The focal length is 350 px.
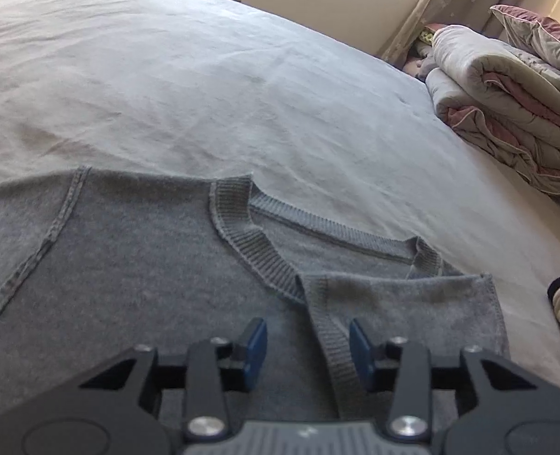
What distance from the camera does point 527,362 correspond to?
0.25 metres

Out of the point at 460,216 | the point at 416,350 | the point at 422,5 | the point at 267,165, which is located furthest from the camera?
the point at 422,5

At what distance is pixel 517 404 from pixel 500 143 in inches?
35.95

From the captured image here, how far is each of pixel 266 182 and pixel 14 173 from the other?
0.676 ft

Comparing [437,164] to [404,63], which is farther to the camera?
[404,63]

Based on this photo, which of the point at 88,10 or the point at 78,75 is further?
the point at 88,10

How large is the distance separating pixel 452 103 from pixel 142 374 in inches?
37.01

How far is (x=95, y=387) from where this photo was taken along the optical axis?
73mm

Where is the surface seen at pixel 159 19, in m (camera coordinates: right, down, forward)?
(-0.258, -0.432, 0.596)

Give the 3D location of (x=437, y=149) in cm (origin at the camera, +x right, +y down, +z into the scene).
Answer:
(28.9, -14.7, 58.2)

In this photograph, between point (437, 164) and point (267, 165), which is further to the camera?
point (437, 164)

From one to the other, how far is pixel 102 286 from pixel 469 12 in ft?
8.14

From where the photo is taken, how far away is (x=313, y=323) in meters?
0.19

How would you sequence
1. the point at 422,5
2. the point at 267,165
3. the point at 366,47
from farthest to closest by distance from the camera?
1. the point at 366,47
2. the point at 422,5
3. the point at 267,165

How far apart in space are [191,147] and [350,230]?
155mm

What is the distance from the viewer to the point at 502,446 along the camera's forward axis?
0.147 ft

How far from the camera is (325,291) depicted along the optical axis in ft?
0.69

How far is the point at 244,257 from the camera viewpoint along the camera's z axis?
0.21 m

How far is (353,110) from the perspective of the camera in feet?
1.78

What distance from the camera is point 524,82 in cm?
66.1

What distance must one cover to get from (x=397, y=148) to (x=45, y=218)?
0.46 meters

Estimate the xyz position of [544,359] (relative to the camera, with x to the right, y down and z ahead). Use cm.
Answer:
(26.9, 13.3, 25.8)

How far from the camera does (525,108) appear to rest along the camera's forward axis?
2.303 feet
